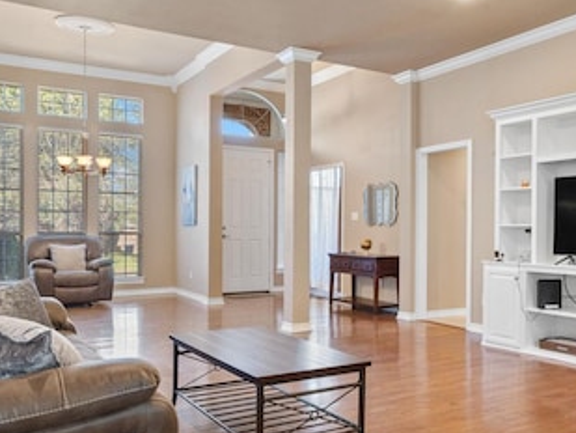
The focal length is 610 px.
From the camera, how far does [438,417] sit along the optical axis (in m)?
3.50

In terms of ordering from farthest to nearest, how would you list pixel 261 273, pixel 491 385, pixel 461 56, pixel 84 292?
pixel 261 273 > pixel 84 292 > pixel 461 56 > pixel 491 385

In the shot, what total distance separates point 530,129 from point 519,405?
289 cm

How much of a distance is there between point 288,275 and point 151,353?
1842 mm

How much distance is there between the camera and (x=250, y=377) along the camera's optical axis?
2762 millimetres

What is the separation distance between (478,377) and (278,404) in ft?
5.22

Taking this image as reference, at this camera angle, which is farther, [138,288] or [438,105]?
[138,288]

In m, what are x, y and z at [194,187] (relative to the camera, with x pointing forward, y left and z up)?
(9.26, 1.34, 0.42)

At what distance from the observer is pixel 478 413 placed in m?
3.55

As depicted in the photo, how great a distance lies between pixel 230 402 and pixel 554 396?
210 centimetres

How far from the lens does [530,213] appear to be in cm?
569

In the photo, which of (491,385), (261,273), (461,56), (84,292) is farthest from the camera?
(261,273)

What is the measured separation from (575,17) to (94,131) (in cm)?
693

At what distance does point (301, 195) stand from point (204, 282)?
2.92 meters

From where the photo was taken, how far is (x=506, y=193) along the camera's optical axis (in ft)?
18.9

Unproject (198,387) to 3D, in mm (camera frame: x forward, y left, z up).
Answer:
(3834, 537, -1049)

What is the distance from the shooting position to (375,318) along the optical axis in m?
7.43

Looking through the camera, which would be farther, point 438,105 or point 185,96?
point 185,96

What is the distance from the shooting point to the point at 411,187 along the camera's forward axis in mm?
7243

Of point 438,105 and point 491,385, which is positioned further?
point 438,105

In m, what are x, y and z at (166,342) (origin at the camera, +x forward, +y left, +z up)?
(5.85, 1.11, -1.17)

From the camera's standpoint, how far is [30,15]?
732 cm

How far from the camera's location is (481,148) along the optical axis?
6.37 meters
